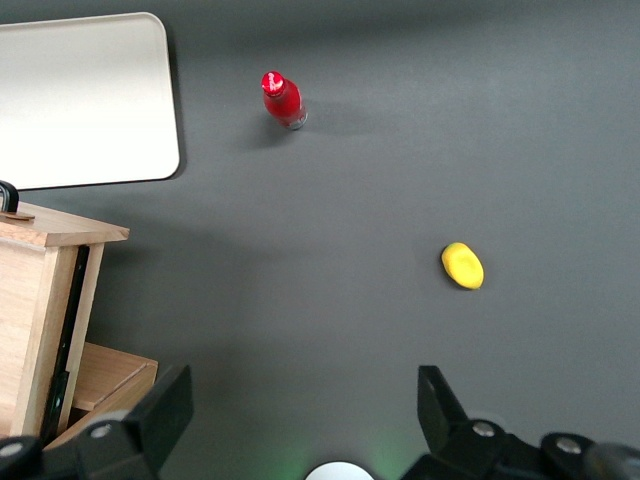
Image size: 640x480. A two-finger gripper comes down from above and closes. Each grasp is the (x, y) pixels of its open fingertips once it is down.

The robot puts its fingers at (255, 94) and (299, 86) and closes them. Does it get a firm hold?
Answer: Yes

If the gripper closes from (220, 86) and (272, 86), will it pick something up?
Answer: No

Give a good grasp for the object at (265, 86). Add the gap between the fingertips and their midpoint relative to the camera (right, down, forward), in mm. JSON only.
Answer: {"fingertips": [[253, 94], [301, 92]], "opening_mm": 62, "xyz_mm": [-60, -188, 491]}

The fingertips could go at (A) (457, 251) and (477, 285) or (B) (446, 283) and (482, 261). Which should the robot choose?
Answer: B

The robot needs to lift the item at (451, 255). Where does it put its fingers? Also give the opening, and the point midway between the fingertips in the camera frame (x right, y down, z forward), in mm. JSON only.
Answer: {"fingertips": [[442, 277], [477, 254]], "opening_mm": 71, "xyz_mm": [232, 44, 660]}

